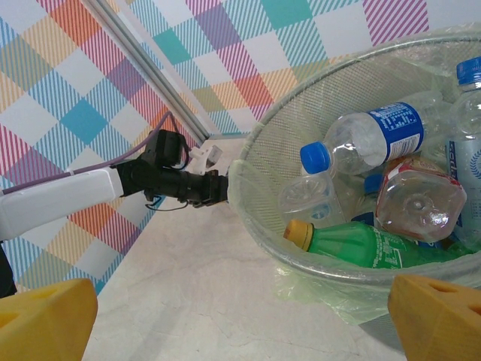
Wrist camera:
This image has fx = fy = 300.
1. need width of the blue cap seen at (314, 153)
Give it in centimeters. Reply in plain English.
It's about 2.7 centimetres across.
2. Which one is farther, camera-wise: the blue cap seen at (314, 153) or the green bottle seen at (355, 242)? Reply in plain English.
The blue cap.
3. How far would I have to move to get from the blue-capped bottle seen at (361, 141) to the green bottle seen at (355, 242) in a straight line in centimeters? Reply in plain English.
About 10.2 centimetres apart.
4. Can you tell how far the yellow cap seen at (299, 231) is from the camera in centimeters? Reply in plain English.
About 24.3 centimetres from the camera.
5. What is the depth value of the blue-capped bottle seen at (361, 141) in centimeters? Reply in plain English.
It's 28.1 centimetres away.
